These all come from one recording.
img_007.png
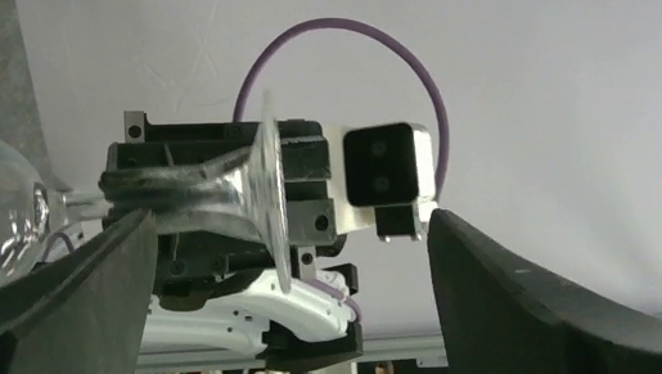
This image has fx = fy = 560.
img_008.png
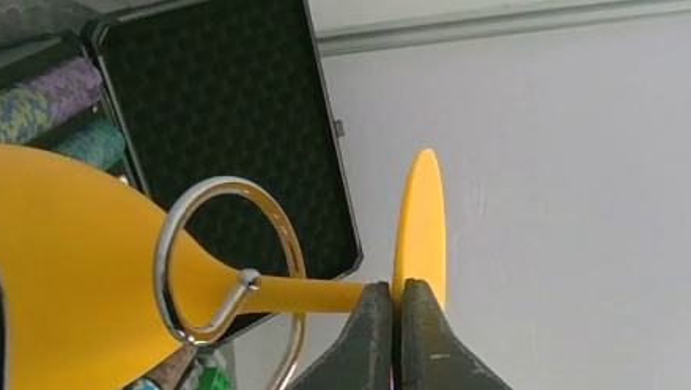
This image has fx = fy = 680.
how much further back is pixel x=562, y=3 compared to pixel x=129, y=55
Approximately 19.8 cm
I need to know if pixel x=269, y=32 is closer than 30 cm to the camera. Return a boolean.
False
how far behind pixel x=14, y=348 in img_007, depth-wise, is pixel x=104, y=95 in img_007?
Approximately 71.8 cm
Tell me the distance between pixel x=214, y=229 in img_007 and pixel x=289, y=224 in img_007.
Approximately 5.4 cm
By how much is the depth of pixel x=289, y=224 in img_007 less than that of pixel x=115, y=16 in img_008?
32.8 cm
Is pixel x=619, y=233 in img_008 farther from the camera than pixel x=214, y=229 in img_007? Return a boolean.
True
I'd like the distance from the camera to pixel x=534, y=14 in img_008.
Approximately 80.4 cm
